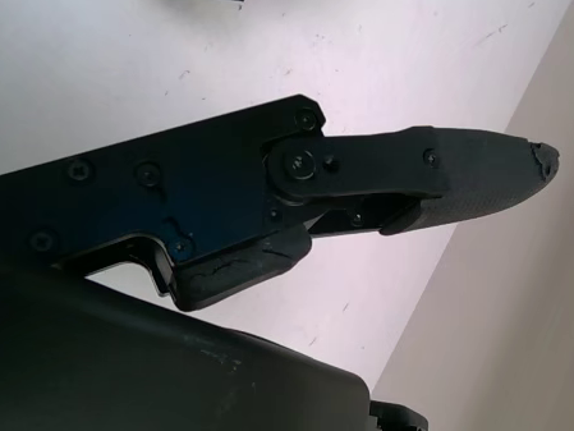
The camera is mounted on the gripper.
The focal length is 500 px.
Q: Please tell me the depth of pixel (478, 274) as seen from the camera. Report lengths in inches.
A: I'd say 21.0 inches.
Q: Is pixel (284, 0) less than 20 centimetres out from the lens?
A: no
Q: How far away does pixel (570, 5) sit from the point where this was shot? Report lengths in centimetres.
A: It's about 60.2 centimetres away.
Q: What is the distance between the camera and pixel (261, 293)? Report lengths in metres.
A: Maybe 0.343 metres.
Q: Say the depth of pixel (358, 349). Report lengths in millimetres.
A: Estimated at 459 millimetres.
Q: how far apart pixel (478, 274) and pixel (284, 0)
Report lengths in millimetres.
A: Straight line: 367 millimetres.
